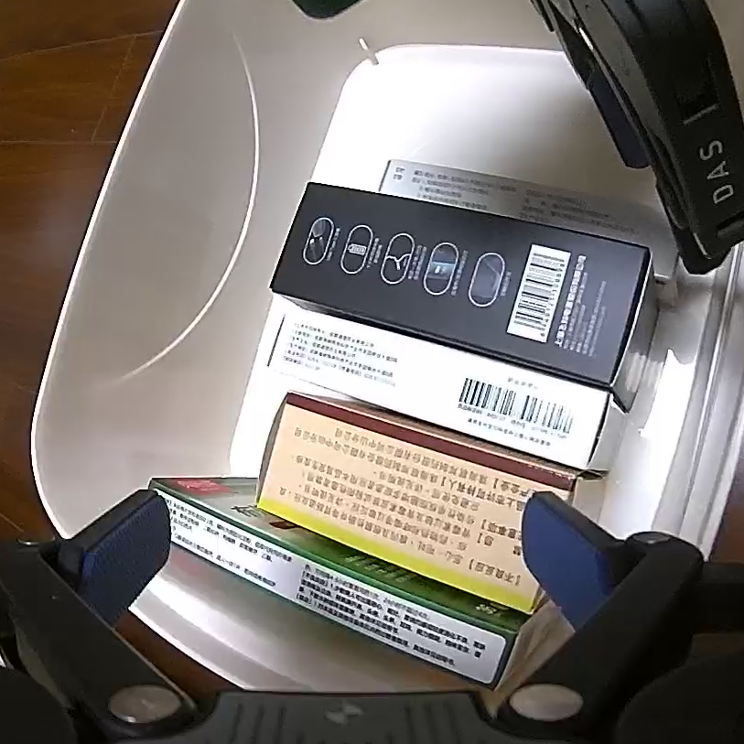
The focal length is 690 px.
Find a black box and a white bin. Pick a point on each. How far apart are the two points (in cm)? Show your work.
Black box: pixel (546, 297), depth ≈ 20.6 cm
White bin: pixel (262, 99), depth ≈ 31.8 cm
Gap across the image ≈ 14.7 cm
Depth gap = 31.8 - 20.6 = 11.2 cm
Straight-line distance = sqrt(gap across the image^2 + depth gap^2) = sqrt(14.7^2 + 11.2^2) = 18.5 cm
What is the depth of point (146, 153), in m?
0.275
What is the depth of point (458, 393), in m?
0.218
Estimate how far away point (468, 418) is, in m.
0.216
